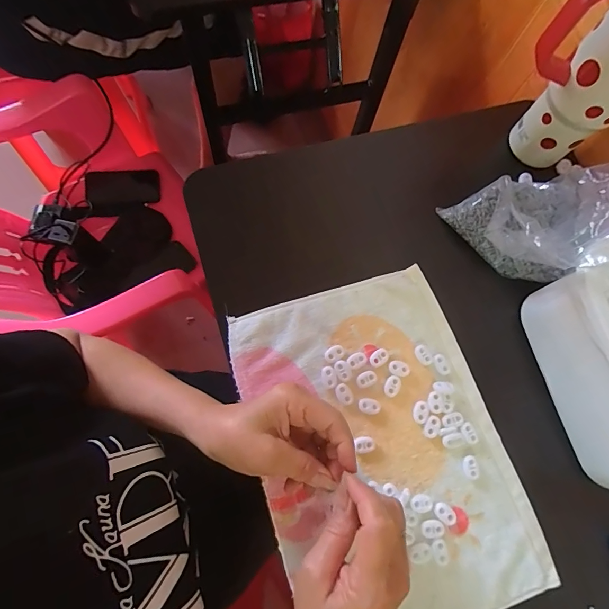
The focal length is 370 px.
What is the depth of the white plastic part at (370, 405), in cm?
37.3
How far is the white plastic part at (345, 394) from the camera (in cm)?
37.2
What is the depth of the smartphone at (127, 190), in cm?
88.6
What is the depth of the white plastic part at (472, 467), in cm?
36.5
